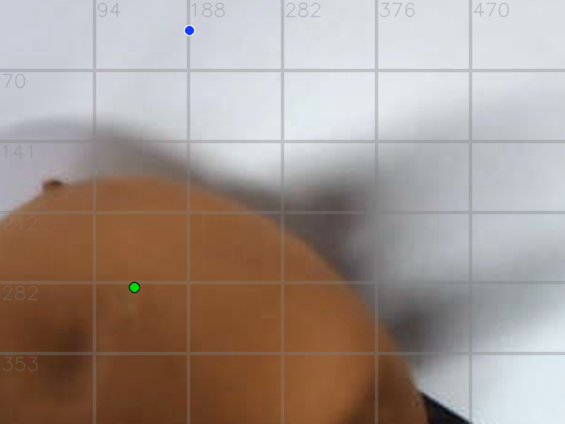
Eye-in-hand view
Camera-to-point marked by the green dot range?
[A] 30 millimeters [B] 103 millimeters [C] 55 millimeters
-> B
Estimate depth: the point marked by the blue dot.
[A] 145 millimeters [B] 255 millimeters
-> A
